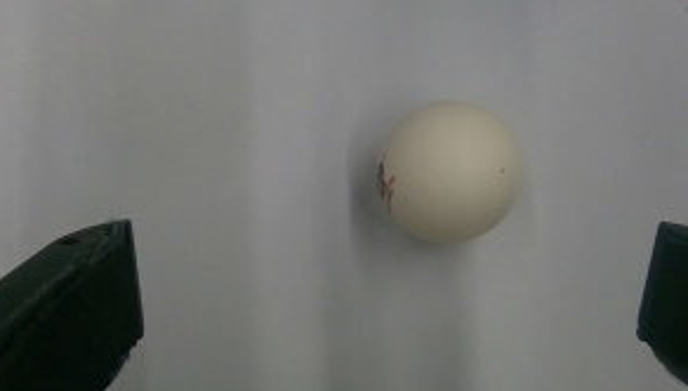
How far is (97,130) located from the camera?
0.595ft

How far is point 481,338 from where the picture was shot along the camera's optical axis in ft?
0.53

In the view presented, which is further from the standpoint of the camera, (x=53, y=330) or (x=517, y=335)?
(x=517, y=335)

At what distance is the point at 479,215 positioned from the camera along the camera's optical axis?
13.6 centimetres

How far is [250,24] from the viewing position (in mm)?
182

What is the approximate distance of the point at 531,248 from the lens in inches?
6.48

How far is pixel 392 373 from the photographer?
163mm

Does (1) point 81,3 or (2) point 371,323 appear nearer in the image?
(2) point 371,323

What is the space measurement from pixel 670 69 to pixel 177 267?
17.7cm

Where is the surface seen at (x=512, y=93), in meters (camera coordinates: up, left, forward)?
(0.034, -0.056, 0.172)

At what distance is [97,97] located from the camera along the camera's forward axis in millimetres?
183

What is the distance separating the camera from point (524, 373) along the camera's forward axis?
0.524ft

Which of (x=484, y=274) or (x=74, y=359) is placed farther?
(x=484, y=274)

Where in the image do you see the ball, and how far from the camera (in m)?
(451, 173), 0.133 m

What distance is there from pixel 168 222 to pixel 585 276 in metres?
0.14

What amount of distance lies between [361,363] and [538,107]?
103 millimetres

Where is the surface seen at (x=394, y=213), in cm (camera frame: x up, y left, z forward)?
(-0.5, -1.4, 14.4)

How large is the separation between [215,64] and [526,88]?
0.11 metres
